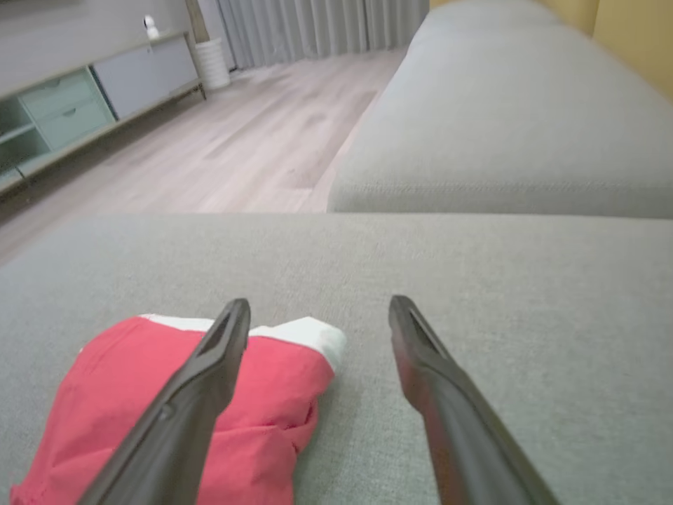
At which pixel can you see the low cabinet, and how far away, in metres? (x=41, y=119), 1.7 metres
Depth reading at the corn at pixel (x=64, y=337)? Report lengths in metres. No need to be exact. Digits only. not in frame
